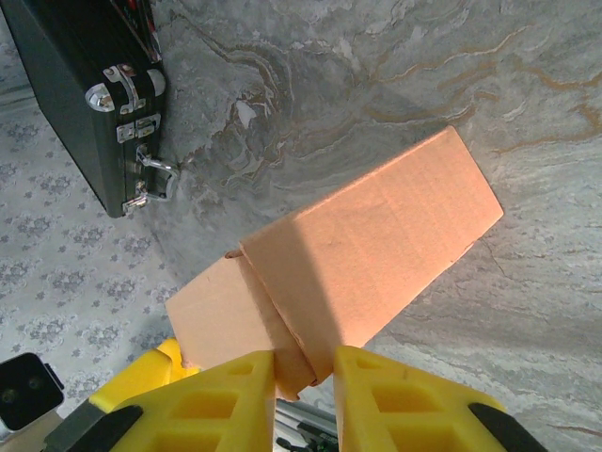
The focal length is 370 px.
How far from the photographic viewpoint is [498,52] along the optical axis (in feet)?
0.384

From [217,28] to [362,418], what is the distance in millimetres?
234

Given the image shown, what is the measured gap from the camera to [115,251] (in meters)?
0.697

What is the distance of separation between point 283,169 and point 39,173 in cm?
64.5

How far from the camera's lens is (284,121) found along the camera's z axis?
0.220 metres

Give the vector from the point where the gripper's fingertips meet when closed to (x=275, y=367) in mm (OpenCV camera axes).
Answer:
(-8, 0, -1)

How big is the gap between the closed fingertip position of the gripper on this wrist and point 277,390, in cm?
0.9

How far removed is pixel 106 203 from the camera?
48.2cm

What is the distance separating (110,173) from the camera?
1.293 feet

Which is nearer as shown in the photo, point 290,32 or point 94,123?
point 290,32

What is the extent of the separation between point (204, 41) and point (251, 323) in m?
0.214

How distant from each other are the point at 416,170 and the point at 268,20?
0.124m

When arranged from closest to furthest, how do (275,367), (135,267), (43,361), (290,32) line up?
(275,367) → (290,32) → (43,361) → (135,267)

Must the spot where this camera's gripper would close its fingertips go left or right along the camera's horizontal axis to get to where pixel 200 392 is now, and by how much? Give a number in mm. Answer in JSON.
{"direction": "left", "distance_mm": 21}

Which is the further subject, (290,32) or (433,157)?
(290,32)

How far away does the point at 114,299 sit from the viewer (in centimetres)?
67.5

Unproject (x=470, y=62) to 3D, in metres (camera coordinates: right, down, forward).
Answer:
(0.058, -0.056, 0.125)

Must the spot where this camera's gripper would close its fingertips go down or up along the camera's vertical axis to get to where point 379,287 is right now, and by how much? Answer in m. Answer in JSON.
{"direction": "up", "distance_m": 0.018}

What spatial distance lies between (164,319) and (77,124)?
442 mm

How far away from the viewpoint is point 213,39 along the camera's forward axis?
0.765 ft

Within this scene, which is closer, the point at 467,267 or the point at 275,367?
the point at 275,367

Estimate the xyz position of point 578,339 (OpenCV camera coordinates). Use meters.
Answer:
(0.109, 0.045, 0.144)

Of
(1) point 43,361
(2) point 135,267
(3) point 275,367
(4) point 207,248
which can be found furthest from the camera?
(2) point 135,267

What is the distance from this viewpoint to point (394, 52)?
0.473 ft

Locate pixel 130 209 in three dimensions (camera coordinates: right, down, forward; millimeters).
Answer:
(-237, -23, 505)

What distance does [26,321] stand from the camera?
2.006 ft

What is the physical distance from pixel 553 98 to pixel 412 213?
5.5 centimetres
